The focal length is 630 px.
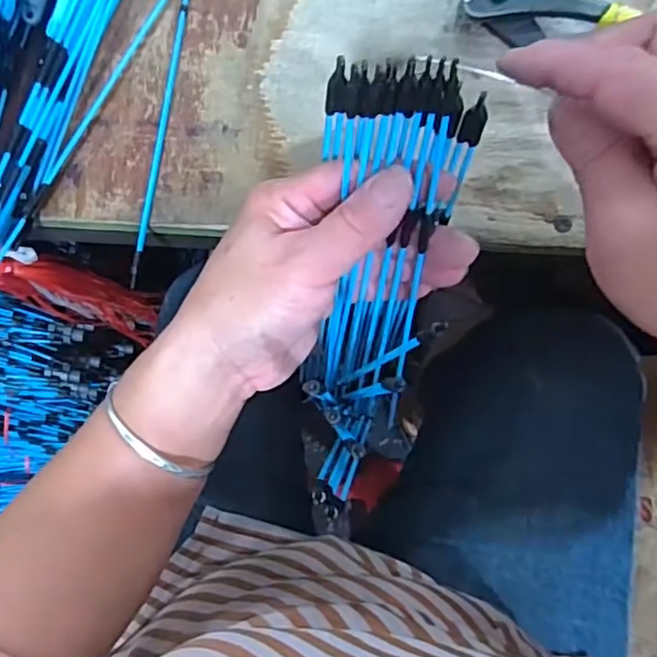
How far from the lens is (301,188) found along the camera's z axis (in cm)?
25.7

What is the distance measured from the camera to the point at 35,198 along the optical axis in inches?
11.66

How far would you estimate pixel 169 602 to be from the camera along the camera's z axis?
0.404m

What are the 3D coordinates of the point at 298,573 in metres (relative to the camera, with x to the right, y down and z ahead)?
(-0.023, 0.148, 0.381)

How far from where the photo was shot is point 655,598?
0.687 metres

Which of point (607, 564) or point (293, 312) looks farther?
point (607, 564)

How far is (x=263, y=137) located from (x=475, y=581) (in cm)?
30.6

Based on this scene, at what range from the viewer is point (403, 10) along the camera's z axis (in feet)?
1.091

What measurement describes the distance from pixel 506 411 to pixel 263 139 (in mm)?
246

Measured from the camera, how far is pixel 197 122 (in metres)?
0.318

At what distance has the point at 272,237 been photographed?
245 mm

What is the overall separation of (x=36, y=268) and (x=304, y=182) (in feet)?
0.888

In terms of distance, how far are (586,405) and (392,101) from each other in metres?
0.286

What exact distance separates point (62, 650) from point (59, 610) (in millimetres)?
20

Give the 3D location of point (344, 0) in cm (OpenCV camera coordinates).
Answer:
(0.3, -16.9, 33.1)

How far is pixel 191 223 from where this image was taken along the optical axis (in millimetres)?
311

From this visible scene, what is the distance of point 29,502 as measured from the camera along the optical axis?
262mm

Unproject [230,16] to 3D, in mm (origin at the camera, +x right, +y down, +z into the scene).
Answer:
(-55, -163, 325)

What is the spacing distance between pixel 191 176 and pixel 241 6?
0.094 meters
